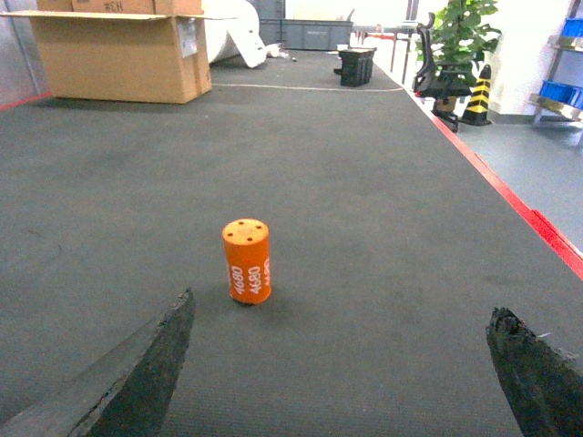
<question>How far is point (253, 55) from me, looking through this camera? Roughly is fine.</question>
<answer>The distance from the camera to point (253, 55) is 190cm.</answer>
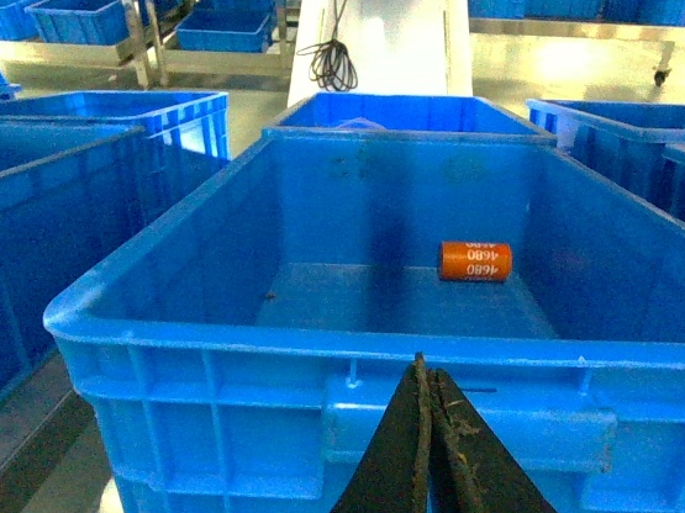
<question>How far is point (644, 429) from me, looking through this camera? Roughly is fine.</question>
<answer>The distance from the camera to point (644, 429) is 19cm.</answer>
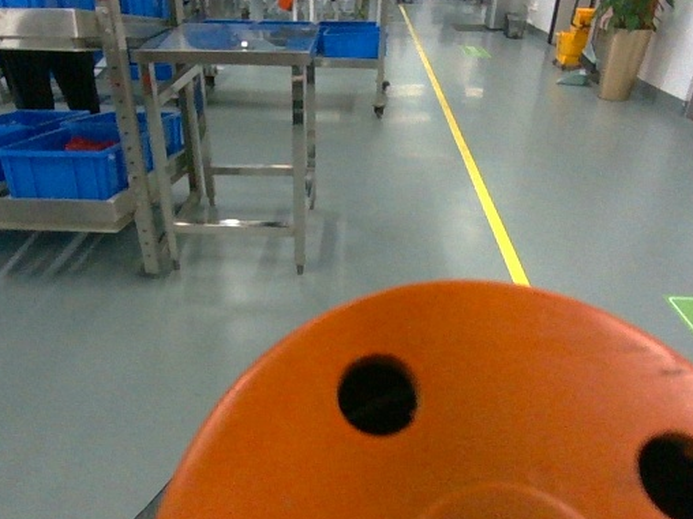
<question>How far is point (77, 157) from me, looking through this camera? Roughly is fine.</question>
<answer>The distance from the camera to point (77, 157) is 165cm.</answer>
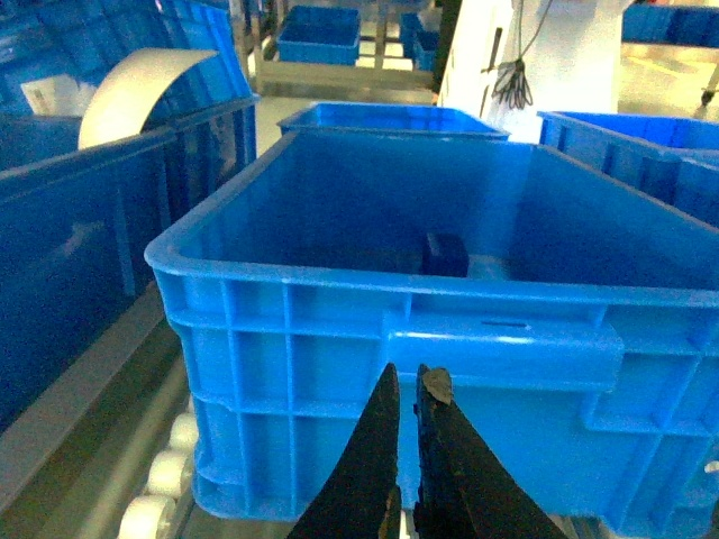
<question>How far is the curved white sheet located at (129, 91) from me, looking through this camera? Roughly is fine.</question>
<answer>The distance from the camera to the curved white sheet located at (129, 91) is 50cm.</answer>
